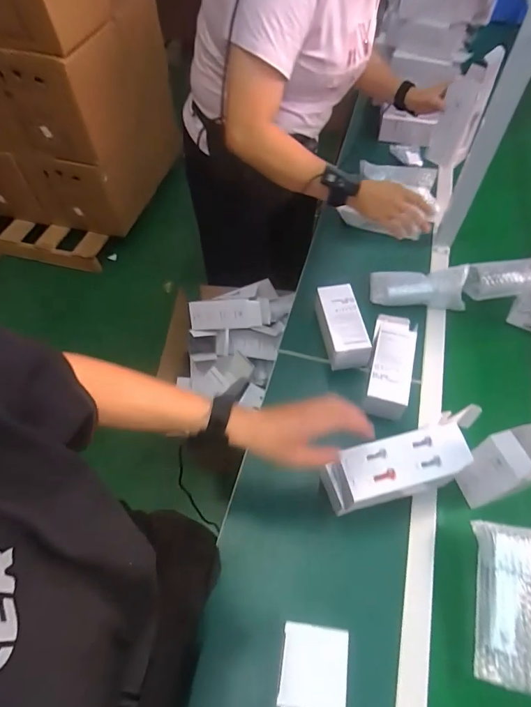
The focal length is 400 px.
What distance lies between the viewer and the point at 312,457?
17.67 inches

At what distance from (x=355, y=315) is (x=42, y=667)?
2.219ft

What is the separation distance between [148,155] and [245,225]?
1022 mm

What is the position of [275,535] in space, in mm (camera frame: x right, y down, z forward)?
(21, 348, 758)

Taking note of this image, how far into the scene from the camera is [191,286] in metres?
1.829

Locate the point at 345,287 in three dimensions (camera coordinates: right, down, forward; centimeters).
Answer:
(17.1, -13.8, 83.1)

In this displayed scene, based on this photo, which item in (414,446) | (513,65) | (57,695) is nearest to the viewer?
(57,695)

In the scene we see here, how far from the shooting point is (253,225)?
38.40 inches

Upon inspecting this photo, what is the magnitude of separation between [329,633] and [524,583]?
0.317m

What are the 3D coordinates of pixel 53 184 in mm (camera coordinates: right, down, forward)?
(-907, -728, 1786)

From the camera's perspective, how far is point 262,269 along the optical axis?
1.063 meters

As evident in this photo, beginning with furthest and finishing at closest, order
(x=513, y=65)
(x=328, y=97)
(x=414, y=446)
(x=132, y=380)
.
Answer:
1. (x=328, y=97)
2. (x=513, y=65)
3. (x=414, y=446)
4. (x=132, y=380)

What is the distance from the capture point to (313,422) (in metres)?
0.458

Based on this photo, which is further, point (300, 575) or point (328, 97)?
point (328, 97)

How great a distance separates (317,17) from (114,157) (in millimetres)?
1321

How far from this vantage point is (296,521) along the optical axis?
2.506 feet

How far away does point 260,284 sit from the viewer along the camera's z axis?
1.135m

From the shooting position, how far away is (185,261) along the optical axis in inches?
71.66

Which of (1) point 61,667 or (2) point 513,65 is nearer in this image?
(1) point 61,667

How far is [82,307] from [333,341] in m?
1.626

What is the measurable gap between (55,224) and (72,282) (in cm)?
27.1

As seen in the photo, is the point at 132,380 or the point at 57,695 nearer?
the point at 57,695

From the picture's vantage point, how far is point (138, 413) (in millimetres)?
441
